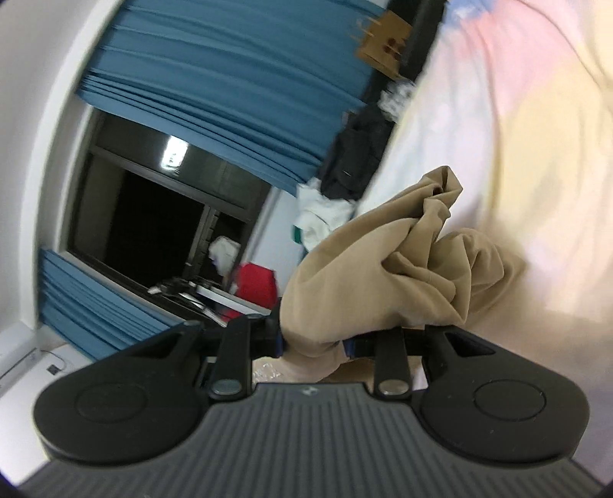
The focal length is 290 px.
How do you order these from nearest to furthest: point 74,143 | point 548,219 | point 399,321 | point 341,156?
point 399,321
point 548,219
point 341,156
point 74,143

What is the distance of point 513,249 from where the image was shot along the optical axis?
6.93 inches

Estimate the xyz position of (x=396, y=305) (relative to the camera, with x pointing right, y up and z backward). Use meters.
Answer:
(0.027, -0.021, -0.087)

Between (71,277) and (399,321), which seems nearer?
(399,321)

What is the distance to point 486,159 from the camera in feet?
0.772

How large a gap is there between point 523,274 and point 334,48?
5.288ft

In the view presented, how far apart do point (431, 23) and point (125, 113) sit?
5.383ft

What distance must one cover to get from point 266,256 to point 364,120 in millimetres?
932

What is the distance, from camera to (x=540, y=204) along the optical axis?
6.29 inches

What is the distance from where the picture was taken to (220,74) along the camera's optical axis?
1340mm

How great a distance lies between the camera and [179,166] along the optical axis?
162.6 cm

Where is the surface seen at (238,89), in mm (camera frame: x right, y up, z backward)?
(-391, 820, -1365)

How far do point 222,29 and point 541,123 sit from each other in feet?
5.670

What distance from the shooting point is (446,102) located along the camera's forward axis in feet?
1.117

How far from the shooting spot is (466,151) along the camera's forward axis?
0.273 meters

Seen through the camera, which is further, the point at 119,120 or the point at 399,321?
the point at 119,120

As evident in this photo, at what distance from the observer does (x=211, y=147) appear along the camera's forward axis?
1378 mm

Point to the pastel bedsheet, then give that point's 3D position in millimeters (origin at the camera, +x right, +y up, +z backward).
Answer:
(536, 134), at (191, 90, -175)
